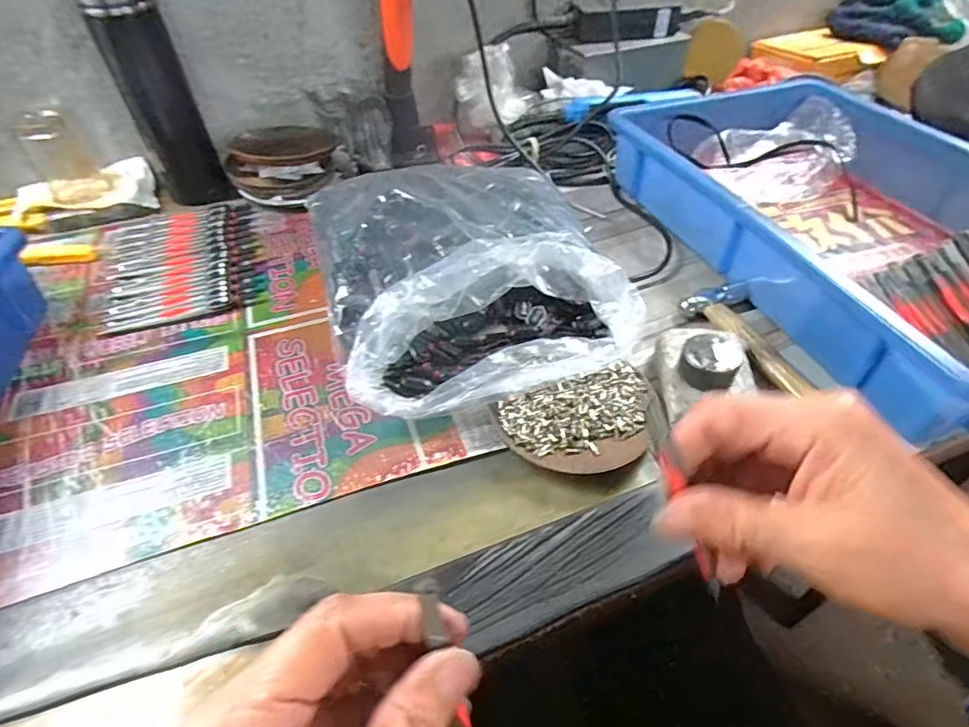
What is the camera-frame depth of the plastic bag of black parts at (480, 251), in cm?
44.7
